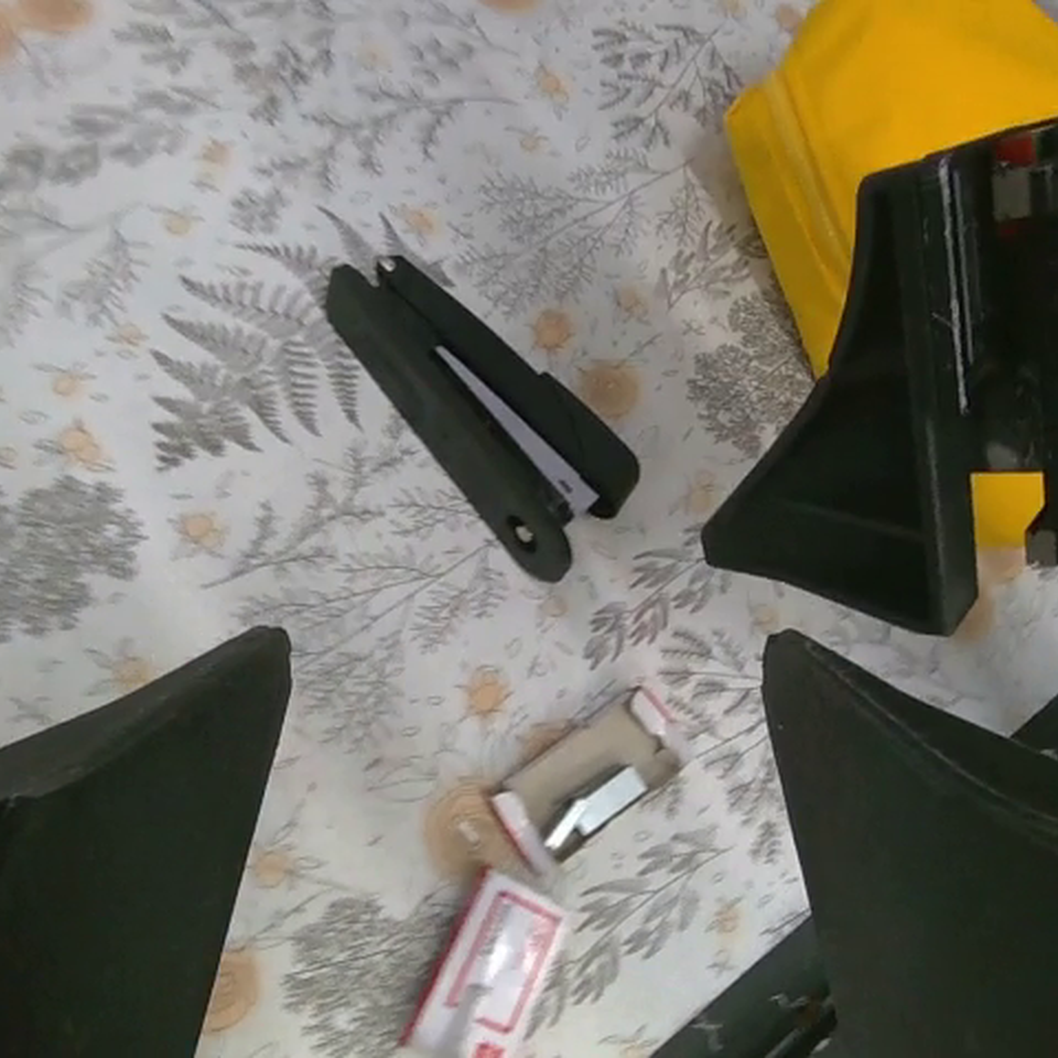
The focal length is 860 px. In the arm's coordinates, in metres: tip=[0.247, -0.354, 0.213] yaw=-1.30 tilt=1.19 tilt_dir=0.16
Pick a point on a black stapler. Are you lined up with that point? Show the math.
Black stapler: at (525, 450)
Where the gripper would land if it went straight down: (388, 733)
Offset right in the image: about 0.047 m
Offset up in the image: about 0.114 m
Image right, in the arm's axes = (cos(yaw), sin(yaw)) = (cos(-1.30), sin(-1.30)) = (0.267, -0.964)
Image up, in the arm's axes = (-sin(yaw), cos(yaw)) = (0.964, 0.267)
Move = offset right * image right + offset up * image up = 0.047 * (0.267, -0.964) + 0.114 * (0.964, 0.267) = (0.122, -0.015) m
Goal = tip + move = (0.247, -0.354) + (0.122, -0.015) = (0.369, -0.369) m
Length of the move = sqrt(0.122^2 + (-0.015)^2) = 0.123 m
Lined up (within 0.02 m)? 0.123 >= 0.02, so no
